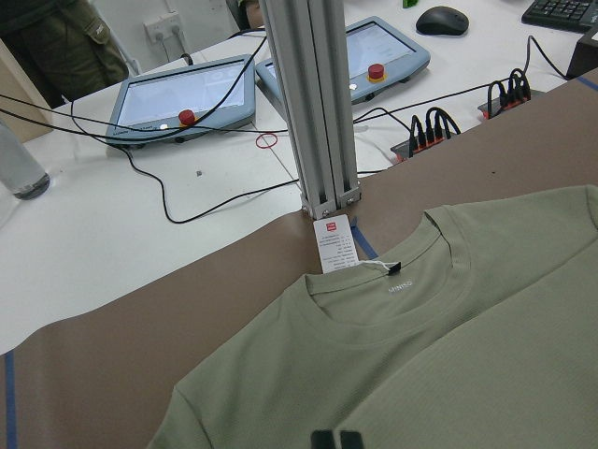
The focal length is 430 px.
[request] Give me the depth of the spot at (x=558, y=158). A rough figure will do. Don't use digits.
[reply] Fifty-two centimetres.
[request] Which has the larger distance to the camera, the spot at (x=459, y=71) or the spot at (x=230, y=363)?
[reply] The spot at (x=459, y=71).
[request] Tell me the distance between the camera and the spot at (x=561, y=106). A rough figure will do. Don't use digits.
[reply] Fifty-seven centimetres.
